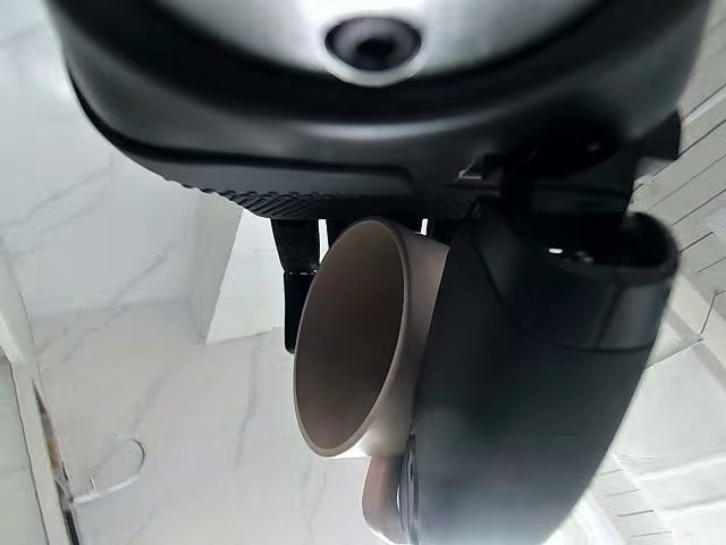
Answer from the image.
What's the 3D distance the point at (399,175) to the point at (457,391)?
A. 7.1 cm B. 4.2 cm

B. 4.2 cm

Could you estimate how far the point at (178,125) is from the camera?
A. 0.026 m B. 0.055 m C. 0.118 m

B. 0.055 m

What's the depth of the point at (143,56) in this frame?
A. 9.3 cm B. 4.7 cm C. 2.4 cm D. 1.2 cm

B. 4.7 cm

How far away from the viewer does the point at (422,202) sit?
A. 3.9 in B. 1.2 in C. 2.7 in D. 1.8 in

A. 3.9 in

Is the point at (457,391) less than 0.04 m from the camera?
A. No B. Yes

A. No

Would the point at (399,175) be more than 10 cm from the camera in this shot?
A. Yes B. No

B. No

